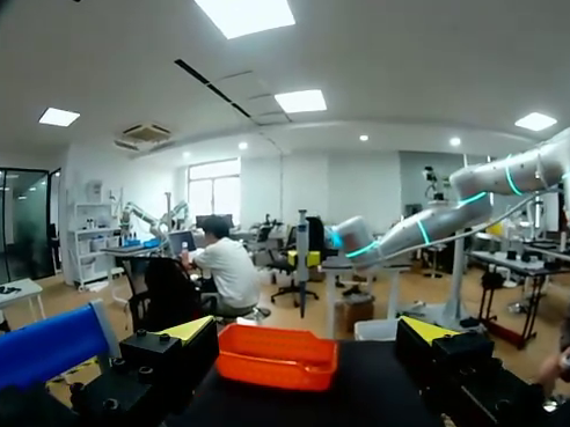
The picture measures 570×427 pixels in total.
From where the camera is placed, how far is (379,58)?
192.1cm

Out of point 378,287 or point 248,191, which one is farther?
point 248,191

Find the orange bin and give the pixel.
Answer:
(276, 358)

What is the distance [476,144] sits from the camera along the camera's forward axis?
11.897ft

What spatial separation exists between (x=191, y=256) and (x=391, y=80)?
9.248 ft

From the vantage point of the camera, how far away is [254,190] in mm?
5584

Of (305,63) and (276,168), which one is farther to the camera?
(276,168)

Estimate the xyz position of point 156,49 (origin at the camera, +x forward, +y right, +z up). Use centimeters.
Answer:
(159.8, -115.9, 146.9)

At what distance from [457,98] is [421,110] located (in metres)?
0.644

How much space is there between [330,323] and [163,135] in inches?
155.48

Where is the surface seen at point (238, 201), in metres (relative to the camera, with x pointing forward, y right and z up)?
(5.675, -1.094, 0.275)

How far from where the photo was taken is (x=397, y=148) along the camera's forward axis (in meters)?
4.786

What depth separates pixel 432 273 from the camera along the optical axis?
382.5 centimetres

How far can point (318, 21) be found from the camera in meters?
1.480

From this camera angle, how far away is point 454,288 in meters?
1.893

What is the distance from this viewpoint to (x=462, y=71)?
1.736 meters

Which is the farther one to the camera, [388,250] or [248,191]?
[248,191]

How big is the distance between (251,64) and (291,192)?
3472 millimetres
